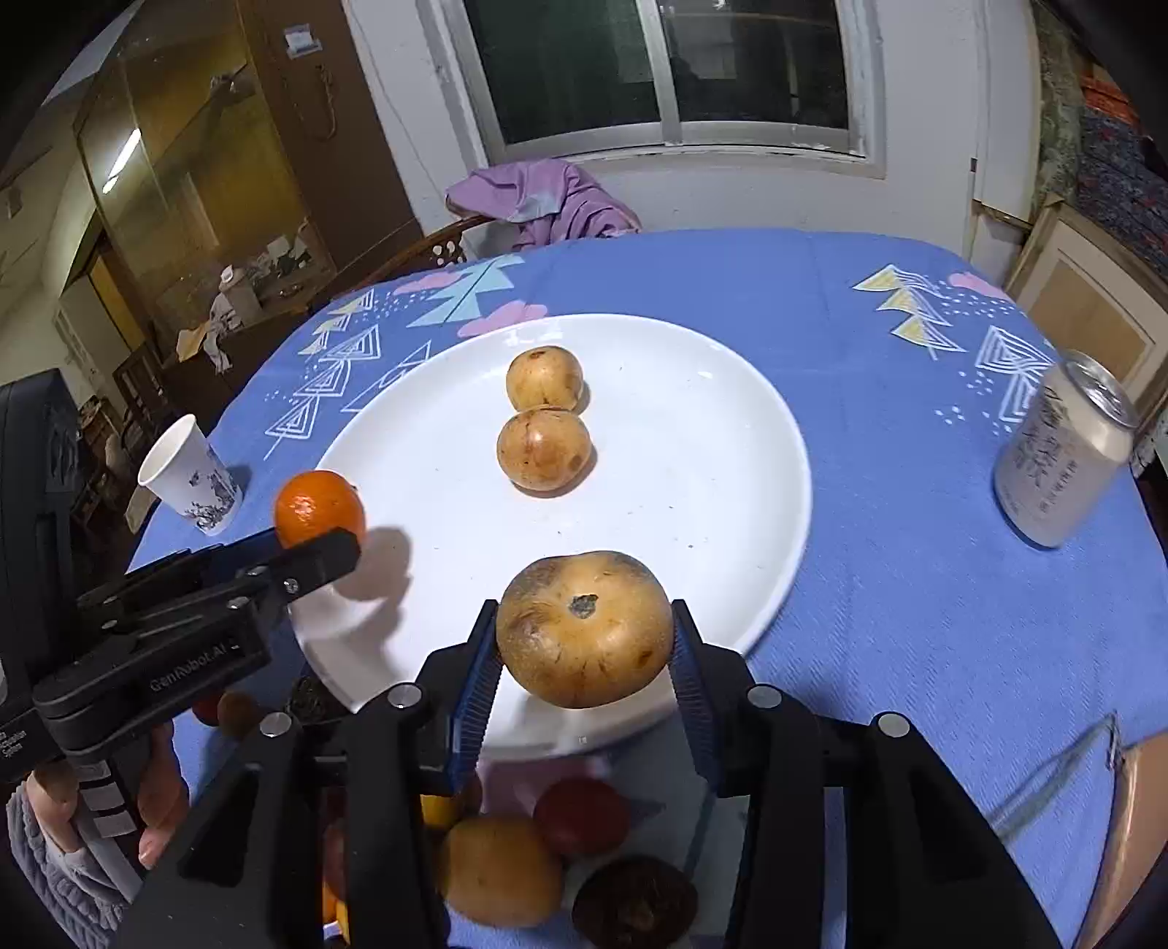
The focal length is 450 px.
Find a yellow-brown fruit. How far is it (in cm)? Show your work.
Position in the image: (585, 628)
Opposite edges: (497, 642), (672, 619)
Size in pixels = √((672 − 497)² + (642 − 619)²) = 177 px
Actual size ≈ 4.1 cm
Depth = focal length × actual size / size in pixels = 450 × 4.1 / 177 = 10.4 cm
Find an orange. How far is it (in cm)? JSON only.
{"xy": [320, 508], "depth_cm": 15.8}
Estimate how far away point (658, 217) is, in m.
1.058
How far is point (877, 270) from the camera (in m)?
0.316
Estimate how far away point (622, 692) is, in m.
0.096
